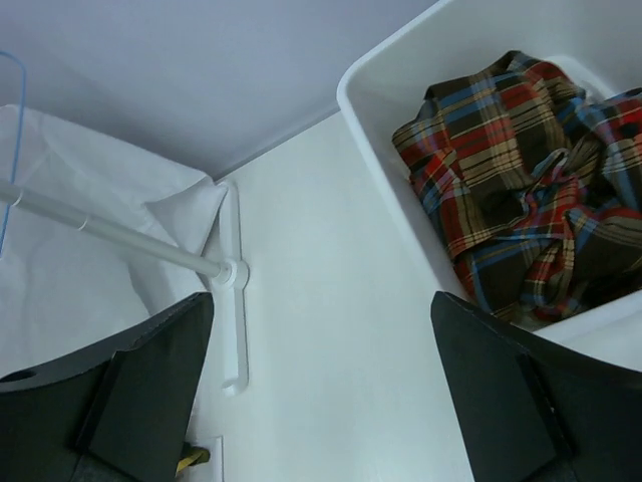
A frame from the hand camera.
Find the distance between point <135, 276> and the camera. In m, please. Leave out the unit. 0.627
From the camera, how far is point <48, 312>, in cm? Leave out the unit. 45.8
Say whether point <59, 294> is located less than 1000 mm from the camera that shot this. Yep
